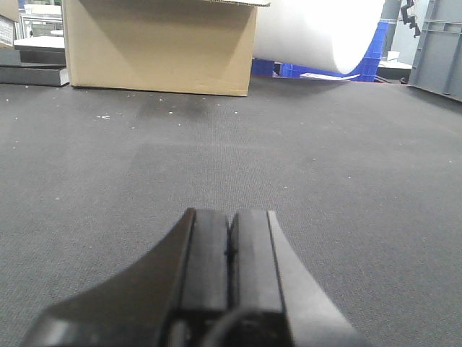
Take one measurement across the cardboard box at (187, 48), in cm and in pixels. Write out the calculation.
True size ~ 44.3 cm
Endpoints: (66, 48), (253, 48)
Apparent size = 253 - 66 = 187 px
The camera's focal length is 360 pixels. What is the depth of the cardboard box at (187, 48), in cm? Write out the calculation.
Distance = focal length * true size / apparent size = 360 * 44.3 / 187 = 85.3 cm
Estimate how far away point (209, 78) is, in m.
0.913
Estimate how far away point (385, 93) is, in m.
1.099
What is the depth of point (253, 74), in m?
1.288
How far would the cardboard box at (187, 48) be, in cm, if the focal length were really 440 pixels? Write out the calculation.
Distance = focal length * true size / apparent size = 440 * 44.3 / 187 = 104.2 cm
